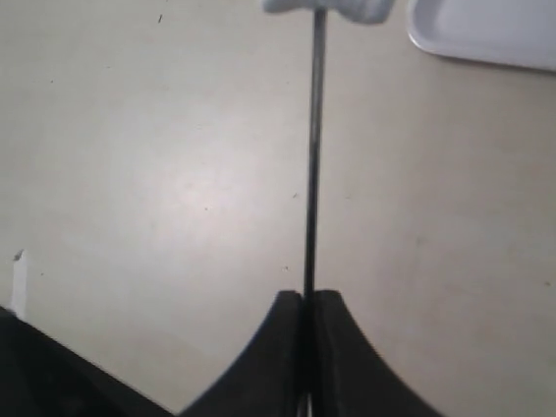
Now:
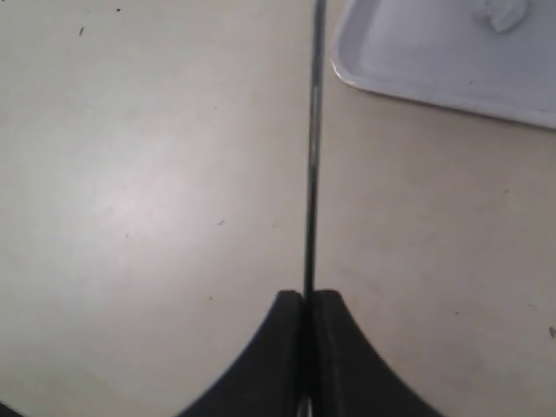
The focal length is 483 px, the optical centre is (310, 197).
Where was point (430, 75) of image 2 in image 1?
[514, 36]
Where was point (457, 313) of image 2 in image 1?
[545, 283]
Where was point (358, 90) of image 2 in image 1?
[434, 57]
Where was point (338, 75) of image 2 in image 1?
[414, 42]
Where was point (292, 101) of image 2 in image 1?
[365, 73]
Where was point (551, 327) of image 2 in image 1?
out of view
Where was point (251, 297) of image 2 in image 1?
[326, 267]
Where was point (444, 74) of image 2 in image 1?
[529, 34]
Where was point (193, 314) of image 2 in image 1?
[268, 283]
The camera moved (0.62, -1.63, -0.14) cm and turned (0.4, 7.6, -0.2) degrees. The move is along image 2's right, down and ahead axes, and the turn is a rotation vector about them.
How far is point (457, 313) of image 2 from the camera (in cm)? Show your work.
Match in image 1: (545, 283)
Lens distortion: small
Corrected for the turn = (545, 283) rotated by (-0.4, -7.6, 0.2) degrees = (470, 283)
Parallax in y = 283 - 313 = -30 px
Pixels from centre = 283 - 197 = 86 px
Depth = (focal length × move down - pixels from centre × move ahead) / parallax = (483 × (-1.63) - 86 × (-0.14)) / (-30) = (-787.29 - (-12.04)) / (-30) = -775.25 / (-30) = 25.8 cm
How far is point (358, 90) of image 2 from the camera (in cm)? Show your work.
Match in image 1: (434, 57)
Lens distortion: small
Corrected for the turn = (434, 57) rotated by (-0.4, -7.6, 0.2) degrees = (368, 64)
Parallax in y = 64 - 90 = -26 px
Pixels from centre = 64 - 197 = -133 px
Depth = (focal length × move down - pixels from centre × move ahead) / parallax = (483 × (-1.63) - (-133) × (-0.14)) / (-26) = (-787.29 - 18.62) / (-26) = -805.91 / (-26) = 31.0 cm
